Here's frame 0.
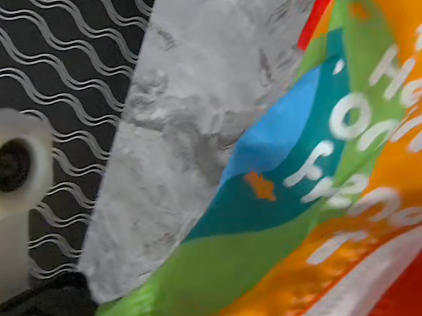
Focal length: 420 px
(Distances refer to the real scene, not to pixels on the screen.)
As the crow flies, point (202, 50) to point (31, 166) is 42.5 cm.
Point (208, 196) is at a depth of 46.4 cm.
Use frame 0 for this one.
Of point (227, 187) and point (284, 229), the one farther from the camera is point (227, 187).
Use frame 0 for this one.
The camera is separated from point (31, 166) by 15.7 cm.
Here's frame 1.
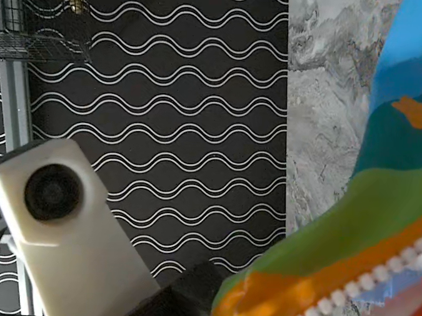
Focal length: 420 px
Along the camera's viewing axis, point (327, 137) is 49.8 cm out.
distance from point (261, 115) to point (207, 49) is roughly 12.7 cm
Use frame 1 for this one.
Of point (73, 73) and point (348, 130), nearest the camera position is point (348, 130).
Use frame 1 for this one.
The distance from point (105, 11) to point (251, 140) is 28.0 cm.
